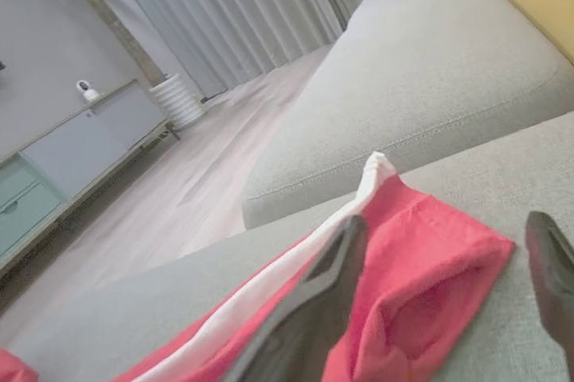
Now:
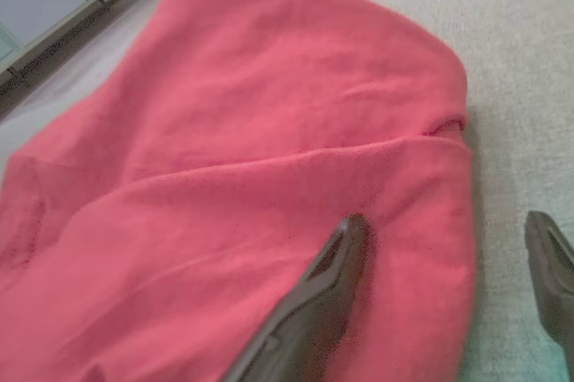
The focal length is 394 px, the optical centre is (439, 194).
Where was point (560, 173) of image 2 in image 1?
out of view
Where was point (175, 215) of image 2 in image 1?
out of view
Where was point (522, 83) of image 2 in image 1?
[513, 314]
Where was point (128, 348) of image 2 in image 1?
out of view
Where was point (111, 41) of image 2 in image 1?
[149, 184]
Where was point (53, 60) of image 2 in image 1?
[95, 205]
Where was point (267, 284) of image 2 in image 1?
out of view
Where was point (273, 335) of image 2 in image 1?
on the gripper
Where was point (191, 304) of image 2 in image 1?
out of view
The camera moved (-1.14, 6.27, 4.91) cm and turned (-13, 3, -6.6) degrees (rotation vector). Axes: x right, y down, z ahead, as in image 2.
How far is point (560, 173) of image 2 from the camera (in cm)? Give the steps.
Match in image 1: out of view, so can't triangulate
Estimated depth ≈ 12.6 cm
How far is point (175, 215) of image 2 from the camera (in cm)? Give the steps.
Match in image 1: out of view, so can't triangulate
Estimated depth ≈ 10.0 cm
